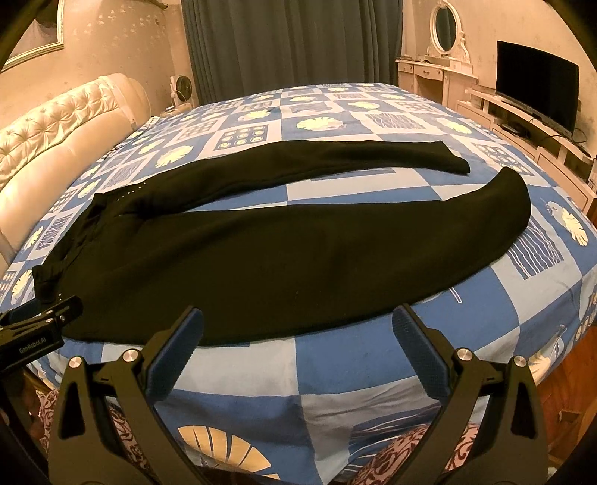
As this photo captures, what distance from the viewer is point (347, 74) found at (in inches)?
92.87

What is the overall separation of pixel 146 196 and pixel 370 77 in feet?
10.48

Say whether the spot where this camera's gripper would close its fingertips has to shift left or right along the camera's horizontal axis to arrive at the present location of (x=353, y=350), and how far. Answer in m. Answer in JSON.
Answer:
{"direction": "right", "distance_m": 0.044}

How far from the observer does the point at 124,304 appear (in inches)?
8.34

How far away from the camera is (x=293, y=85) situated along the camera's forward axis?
2.44 metres

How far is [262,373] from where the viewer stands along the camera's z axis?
0.17 metres

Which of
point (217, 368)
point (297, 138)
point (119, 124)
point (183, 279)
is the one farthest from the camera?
point (119, 124)

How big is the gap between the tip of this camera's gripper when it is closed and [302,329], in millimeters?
72

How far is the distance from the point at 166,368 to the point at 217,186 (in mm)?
319

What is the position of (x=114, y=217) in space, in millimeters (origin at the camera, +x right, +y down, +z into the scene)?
(-338, -43, 321)

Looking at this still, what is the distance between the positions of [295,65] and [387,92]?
2208 millimetres

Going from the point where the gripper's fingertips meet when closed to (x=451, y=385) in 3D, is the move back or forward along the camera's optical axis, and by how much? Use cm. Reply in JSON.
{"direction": "back", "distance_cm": 7.6}

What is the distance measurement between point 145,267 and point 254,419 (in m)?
0.22

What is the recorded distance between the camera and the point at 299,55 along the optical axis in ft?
7.10

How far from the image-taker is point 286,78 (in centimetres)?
236.9

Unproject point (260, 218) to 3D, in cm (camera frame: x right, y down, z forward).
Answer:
(-4.6, -2.8, 27.9)

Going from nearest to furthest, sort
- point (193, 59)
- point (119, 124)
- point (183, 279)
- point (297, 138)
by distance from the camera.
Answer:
point (183, 279) < point (297, 138) < point (119, 124) < point (193, 59)

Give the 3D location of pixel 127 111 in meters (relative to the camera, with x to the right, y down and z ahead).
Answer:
(-1.221, -0.926, 1.104)

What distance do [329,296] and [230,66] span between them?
10.193 feet

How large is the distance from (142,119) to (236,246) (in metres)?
1.75

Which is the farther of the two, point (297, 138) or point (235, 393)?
point (297, 138)

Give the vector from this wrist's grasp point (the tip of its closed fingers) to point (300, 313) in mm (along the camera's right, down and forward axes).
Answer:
(1, 28, 68)

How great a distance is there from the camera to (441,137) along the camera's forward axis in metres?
0.42

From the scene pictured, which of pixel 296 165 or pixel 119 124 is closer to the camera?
pixel 296 165

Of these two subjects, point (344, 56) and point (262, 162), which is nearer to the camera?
point (262, 162)

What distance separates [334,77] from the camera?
239.4 centimetres

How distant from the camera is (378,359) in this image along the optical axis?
161 millimetres
